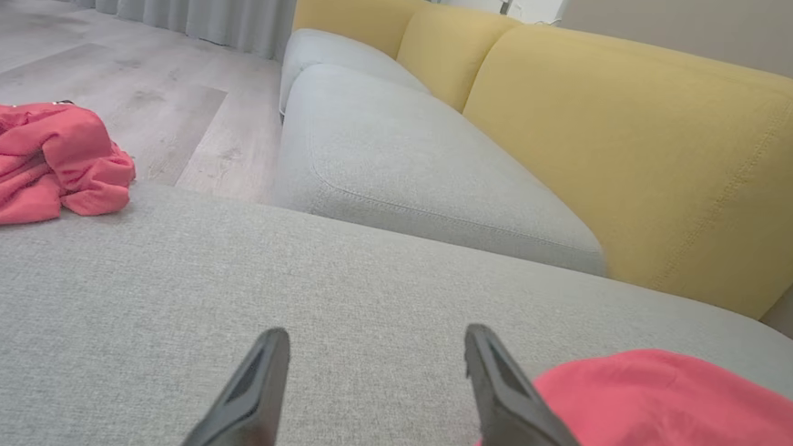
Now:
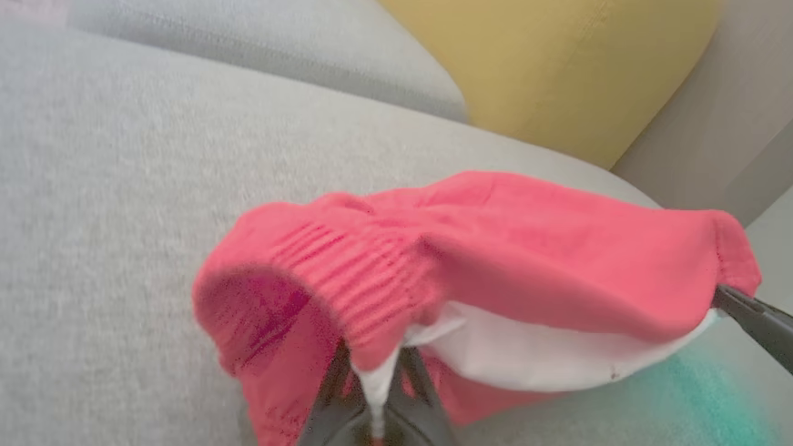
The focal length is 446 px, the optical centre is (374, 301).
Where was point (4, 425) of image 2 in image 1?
out of view
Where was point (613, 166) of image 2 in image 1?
[765, 312]
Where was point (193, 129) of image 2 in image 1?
[403, 302]
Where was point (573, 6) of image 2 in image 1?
[711, 170]
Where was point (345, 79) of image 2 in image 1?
[493, 235]
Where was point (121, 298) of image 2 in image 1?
[376, 435]
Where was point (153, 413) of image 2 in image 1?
out of view
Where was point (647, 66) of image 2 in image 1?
out of view
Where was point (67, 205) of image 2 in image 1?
[337, 363]
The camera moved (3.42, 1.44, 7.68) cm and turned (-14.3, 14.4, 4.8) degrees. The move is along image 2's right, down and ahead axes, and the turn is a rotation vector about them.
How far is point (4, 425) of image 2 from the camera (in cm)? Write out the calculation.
In image 1: out of view, so can't triangulate
Estimated depth: about 11.6 cm
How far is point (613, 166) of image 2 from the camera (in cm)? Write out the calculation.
In image 1: (765, 312)
Lens distortion: too large to triangulate
Estimated depth: about 88.3 cm
